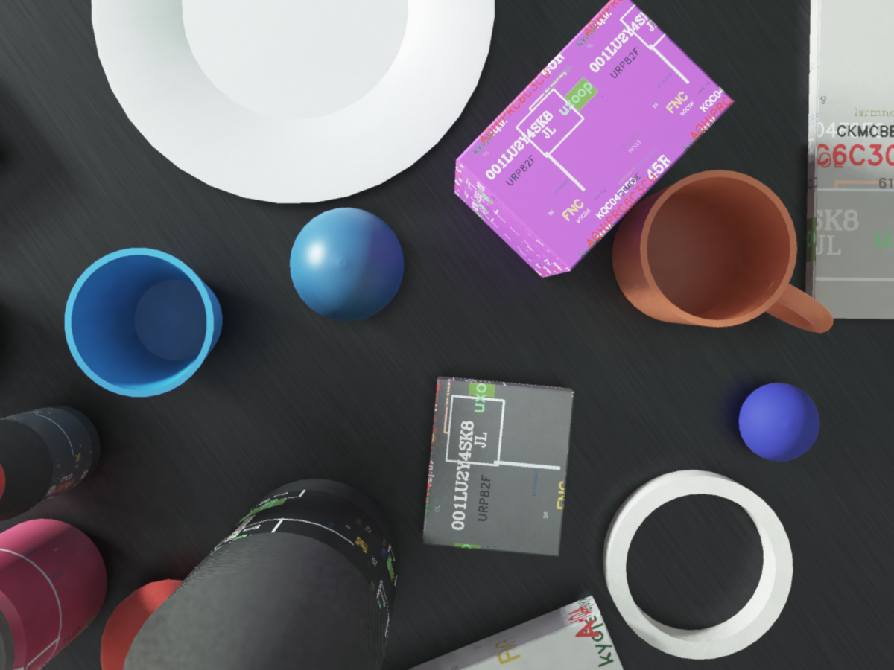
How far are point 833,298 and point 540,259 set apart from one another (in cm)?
17.2

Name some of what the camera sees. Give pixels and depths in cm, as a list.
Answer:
- box [498,466]: 64.6 cm
- ball [346,264]: 61.5 cm

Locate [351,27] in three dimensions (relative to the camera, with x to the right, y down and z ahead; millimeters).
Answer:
(-49, -159, 664)

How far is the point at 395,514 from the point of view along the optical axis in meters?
0.675

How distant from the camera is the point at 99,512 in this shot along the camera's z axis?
0.676 meters

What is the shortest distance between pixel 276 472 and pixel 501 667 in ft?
0.505

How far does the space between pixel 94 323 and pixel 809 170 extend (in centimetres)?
36.9

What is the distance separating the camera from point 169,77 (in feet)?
2.163

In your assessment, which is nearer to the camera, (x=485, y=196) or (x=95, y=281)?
(x=485, y=196)

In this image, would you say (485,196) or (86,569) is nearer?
(485,196)

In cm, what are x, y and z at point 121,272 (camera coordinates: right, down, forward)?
(-15.6, -3.0, 61.8)

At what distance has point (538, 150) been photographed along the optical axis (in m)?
0.514

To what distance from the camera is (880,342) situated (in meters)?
0.672

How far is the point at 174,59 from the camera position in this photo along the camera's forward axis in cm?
66.1

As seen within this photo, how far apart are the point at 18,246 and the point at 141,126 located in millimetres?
92

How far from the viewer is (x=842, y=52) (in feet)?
2.147

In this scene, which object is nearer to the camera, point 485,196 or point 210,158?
point 485,196

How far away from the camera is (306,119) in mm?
666
